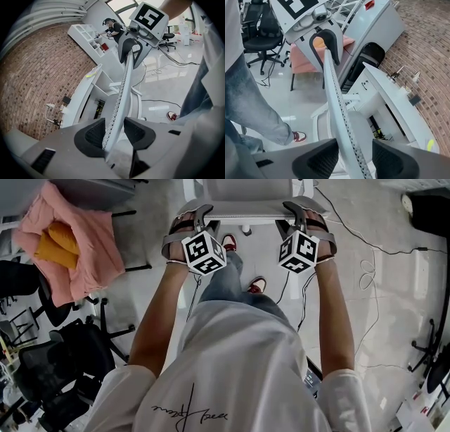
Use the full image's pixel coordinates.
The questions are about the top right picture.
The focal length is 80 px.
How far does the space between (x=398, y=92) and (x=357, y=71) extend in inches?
25.00

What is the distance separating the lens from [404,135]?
0.64 metres

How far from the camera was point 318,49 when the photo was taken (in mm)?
898

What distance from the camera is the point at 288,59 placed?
1513mm

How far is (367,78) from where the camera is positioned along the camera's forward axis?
0.79 metres

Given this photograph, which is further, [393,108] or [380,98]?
[380,98]

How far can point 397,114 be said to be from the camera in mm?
441

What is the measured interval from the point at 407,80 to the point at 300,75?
1.66m

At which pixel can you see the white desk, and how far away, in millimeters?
(398, 102), 503 millimeters

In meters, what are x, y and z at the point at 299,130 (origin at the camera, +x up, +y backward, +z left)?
(-0.426, -0.782, 0.424)

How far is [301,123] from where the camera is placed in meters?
0.84

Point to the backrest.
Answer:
[337,105]

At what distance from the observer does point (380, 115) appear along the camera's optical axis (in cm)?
100.2

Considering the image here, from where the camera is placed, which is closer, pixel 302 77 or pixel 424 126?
pixel 424 126

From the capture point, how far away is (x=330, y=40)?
0.19 meters

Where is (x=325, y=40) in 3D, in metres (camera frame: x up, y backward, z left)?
(0.134, -0.207, 0.036)

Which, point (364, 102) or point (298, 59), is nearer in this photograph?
point (364, 102)

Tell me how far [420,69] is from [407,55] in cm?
29.5

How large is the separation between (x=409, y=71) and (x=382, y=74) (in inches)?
16.67
